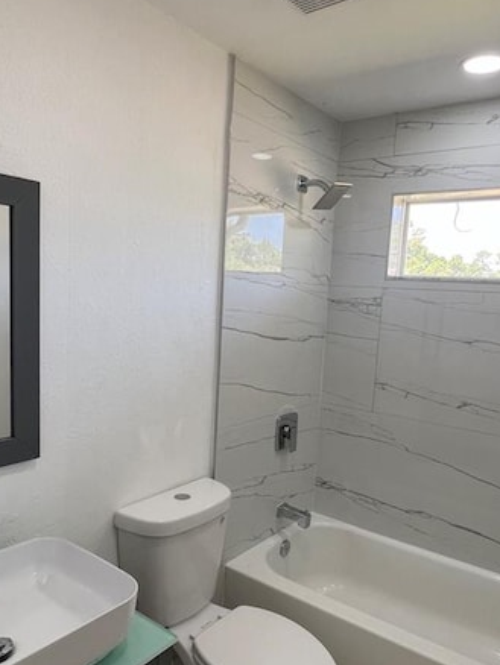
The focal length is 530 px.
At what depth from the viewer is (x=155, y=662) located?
49.4 inches

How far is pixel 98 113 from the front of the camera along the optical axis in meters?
1.60

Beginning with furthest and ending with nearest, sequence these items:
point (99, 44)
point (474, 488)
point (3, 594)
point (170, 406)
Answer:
1. point (474, 488)
2. point (170, 406)
3. point (99, 44)
4. point (3, 594)

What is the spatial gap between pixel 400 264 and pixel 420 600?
1.62 m

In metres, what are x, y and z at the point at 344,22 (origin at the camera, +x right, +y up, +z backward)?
(0.30, 0.99, -1.75)

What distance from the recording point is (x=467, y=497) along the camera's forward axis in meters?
2.41

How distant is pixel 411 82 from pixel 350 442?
1.68 m

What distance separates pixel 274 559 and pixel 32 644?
56.6 inches

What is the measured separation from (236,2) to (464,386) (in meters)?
1.77

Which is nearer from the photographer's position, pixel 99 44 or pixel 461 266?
pixel 99 44

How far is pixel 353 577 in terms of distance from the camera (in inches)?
106

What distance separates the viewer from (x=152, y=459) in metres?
1.88

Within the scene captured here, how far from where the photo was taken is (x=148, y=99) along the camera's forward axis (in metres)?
1.74

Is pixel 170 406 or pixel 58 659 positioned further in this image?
pixel 170 406

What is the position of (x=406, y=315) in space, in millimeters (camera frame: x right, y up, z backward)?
(748, 76, -2559)

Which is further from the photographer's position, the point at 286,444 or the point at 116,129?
the point at 286,444

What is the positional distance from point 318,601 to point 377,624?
24cm

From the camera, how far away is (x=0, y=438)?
1416 mm

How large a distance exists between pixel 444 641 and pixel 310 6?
2556 mm

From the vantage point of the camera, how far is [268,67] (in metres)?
2.13

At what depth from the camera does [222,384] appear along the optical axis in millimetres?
2150

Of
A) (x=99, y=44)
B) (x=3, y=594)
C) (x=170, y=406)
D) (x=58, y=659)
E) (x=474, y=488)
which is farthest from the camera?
(x=474, y=488)

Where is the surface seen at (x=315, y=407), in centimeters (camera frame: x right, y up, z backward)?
(34, -40, -279)
